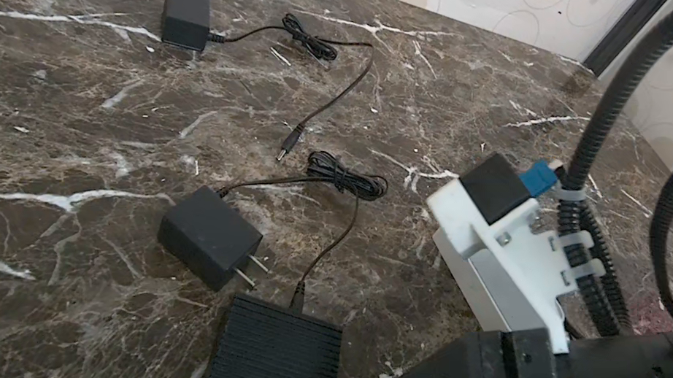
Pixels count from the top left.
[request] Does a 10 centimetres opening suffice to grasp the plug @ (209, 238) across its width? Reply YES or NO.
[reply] YES
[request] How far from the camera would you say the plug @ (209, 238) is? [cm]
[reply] 28.6 centimetres, roughly.
